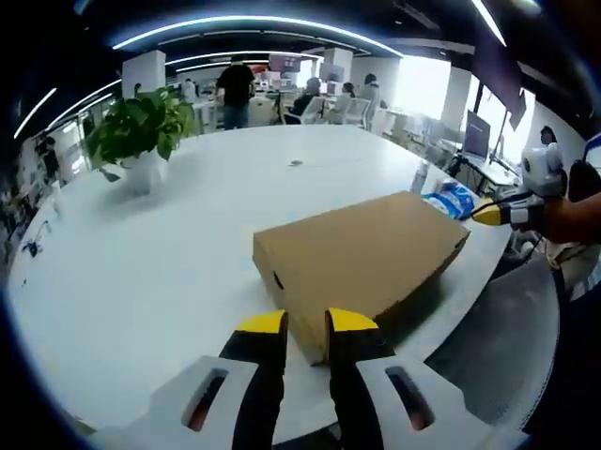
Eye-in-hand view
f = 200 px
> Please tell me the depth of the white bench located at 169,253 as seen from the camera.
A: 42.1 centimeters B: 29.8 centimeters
B: 29.8 centimeters
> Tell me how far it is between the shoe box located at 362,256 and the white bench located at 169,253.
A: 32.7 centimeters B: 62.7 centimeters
A: 32.7 centimeters
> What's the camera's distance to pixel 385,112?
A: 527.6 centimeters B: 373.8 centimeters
B: 373.8 centimeters
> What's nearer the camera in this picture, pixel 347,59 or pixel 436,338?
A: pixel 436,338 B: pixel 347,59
A: pixel 436,338
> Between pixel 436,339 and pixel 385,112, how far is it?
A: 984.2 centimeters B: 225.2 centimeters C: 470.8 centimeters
C: 470.8 centimeters
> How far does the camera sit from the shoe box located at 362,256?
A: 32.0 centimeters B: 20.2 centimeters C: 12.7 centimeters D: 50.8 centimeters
B: 20.2 centimeters
